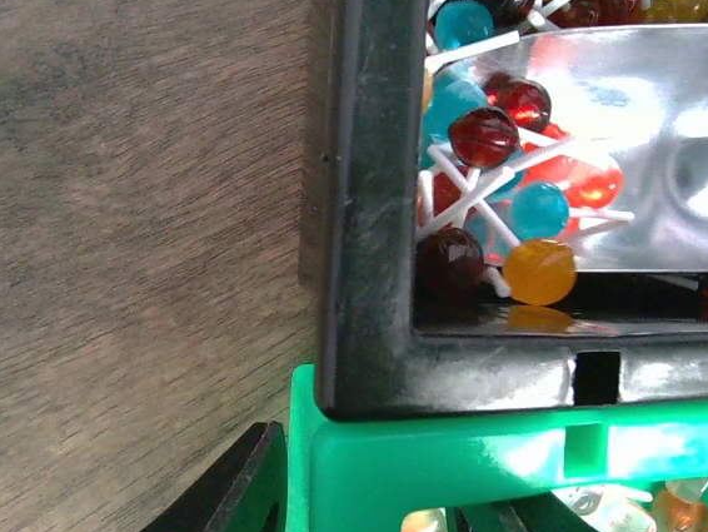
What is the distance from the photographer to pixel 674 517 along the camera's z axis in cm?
15.6

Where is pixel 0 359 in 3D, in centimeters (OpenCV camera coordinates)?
(-8.2, 2.2, 11.4)

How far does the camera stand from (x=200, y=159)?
0.407 ft

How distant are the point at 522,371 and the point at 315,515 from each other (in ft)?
0.11

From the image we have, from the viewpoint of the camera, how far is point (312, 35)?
130 mm

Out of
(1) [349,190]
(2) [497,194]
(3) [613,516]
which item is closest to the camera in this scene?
(1) [349,190]

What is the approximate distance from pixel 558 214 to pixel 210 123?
0.09 m

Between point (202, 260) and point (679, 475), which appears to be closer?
point (679, 475)

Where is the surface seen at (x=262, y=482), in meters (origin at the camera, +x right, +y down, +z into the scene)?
(-0.015, 0.035, 0.078)

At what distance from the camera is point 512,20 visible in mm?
122

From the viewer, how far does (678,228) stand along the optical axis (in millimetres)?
118

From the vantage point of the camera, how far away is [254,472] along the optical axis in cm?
7.2

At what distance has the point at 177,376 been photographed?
124 millimetres

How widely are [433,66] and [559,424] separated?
0.09m

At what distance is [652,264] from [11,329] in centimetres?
15.5

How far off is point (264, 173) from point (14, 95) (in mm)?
59

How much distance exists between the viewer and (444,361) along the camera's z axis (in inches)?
2.41

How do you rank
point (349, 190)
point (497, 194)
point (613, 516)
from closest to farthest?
point (349, 190) < point (497, 194) < point (613, 516)

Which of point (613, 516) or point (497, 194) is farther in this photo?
point (613, 516)

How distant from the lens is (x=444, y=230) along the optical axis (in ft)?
0.34

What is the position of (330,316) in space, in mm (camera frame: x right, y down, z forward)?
(-3, 6, 61)

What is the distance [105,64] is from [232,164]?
37 mm

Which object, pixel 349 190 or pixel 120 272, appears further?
pixel 120 272
